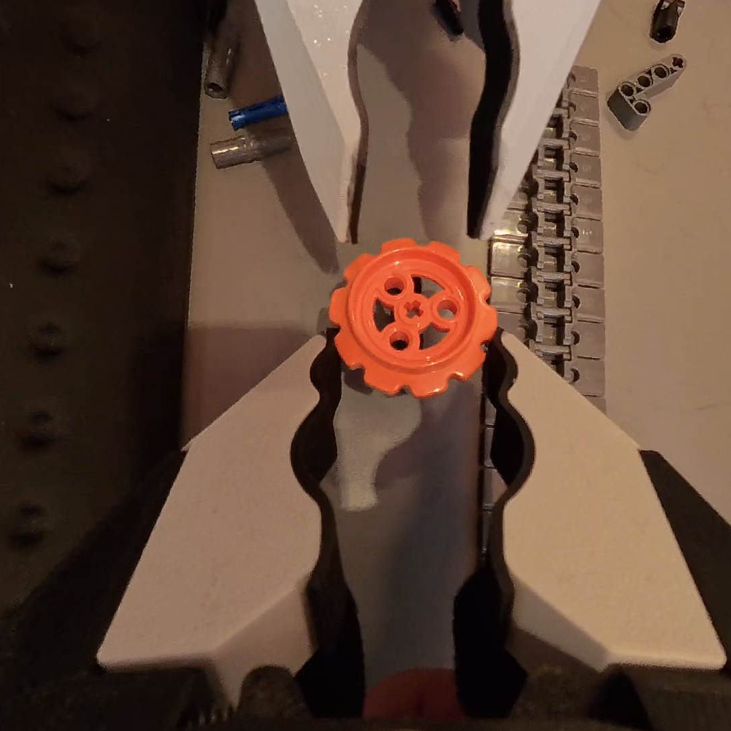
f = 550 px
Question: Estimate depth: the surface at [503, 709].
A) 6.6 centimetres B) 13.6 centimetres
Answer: B

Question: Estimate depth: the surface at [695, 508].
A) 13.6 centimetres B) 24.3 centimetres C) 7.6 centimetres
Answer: C

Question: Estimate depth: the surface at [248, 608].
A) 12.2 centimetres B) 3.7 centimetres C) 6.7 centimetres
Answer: C

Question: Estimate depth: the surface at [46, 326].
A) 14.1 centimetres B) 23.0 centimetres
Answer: A

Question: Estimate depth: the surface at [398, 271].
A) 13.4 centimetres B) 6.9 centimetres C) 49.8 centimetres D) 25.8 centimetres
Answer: A

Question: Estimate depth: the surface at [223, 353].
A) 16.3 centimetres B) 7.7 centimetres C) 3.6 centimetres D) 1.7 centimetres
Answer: A

